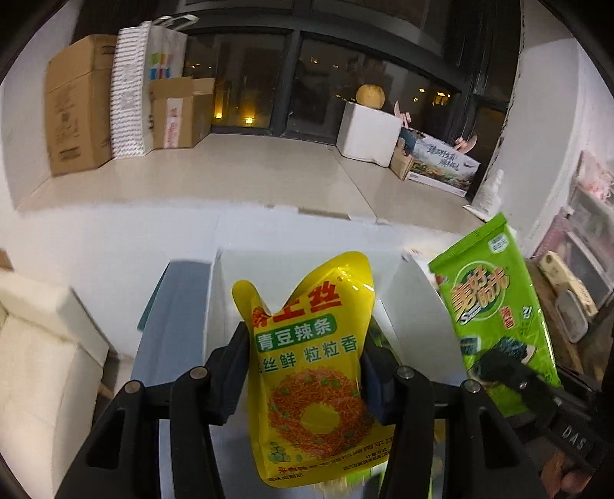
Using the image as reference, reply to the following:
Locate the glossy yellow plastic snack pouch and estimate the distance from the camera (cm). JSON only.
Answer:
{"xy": [311, 369], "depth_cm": 9.2}

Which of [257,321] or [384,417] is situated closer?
[384,417]

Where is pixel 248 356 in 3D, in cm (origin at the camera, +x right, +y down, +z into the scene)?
(-2.6, 4.3, 10.5)

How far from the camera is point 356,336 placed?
9.5cm

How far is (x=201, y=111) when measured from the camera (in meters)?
0.543

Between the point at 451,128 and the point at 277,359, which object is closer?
the point at 277,359

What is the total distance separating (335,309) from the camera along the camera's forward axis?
3.95 inches

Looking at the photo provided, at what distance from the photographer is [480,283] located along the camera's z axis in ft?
0.438

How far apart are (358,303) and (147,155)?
2.171ft

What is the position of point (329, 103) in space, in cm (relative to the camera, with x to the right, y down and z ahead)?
(9.7, -58.7, 70.3)

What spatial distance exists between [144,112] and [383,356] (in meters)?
0.702

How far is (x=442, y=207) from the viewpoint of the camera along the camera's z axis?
541 mm

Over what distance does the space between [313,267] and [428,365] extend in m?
0.221

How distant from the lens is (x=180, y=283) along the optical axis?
14.65 inches

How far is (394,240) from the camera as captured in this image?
16.81 inches

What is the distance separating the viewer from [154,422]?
0.062m

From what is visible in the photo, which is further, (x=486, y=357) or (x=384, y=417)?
(x=486, y=357)

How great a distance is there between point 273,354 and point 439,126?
3.595ft
